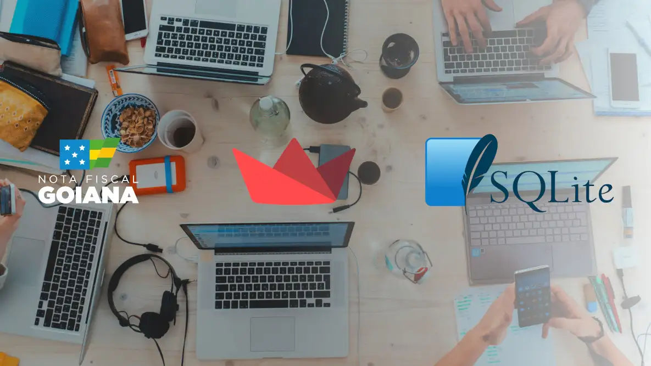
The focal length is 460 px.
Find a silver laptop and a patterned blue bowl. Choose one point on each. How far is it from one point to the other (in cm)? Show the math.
Silver laptop: at (272, 289), depth ≈ 105.9 cm
Patterned blue bowl: at (115, 120), depth ≈ 108.5 cm
Offset across the image ≈ 54.4 cm
Depth offset = 108.5 − 105.9 = 2.6 cm
Straight-line distance = √(offset across the image² + depth offset²) = √(54.4² + 2.6²) = 54.5 cm
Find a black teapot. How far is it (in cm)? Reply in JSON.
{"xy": [329, 94], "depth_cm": 100.8}
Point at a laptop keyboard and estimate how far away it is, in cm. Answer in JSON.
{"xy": [69, 268], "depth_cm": 104.7}
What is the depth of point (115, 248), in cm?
109.2
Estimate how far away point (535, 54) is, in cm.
113.5
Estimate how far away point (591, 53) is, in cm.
117.3
